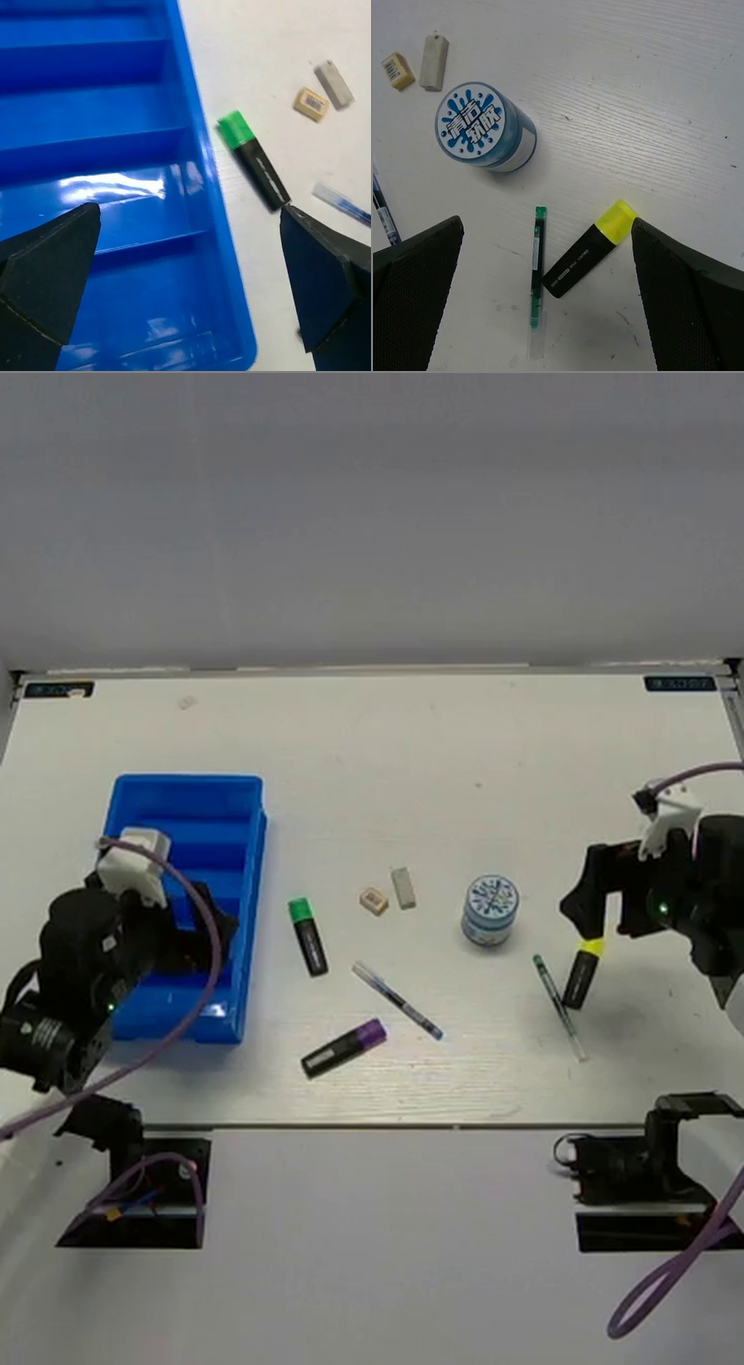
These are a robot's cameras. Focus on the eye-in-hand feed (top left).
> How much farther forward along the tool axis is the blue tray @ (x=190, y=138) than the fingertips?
Along where the gripper points, the separation between its tips and the blue tray @ (x=190, y=138) is 0.095 metres.
